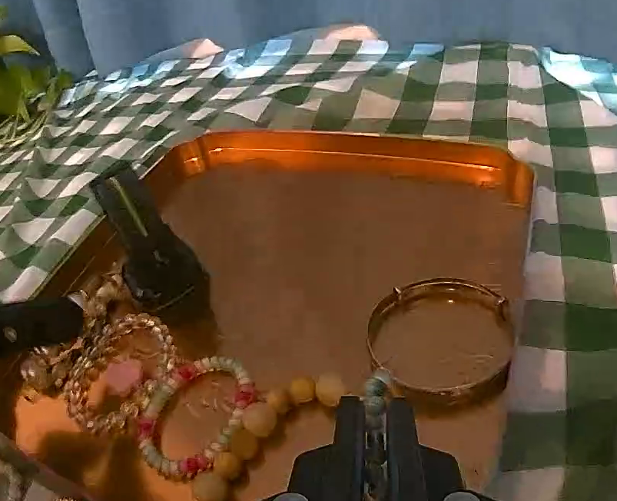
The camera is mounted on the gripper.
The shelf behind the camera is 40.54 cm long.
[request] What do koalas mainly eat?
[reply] Koalas mainly eat eucalyptus leaves.
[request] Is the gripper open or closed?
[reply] Closed
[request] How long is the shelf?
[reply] 40.54 cm
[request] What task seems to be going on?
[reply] Picking up a beaded bracelet
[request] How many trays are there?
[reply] There is one tray.
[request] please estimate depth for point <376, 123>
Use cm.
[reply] Point <376, 123> appears at a camera distance of 34.4 cm.
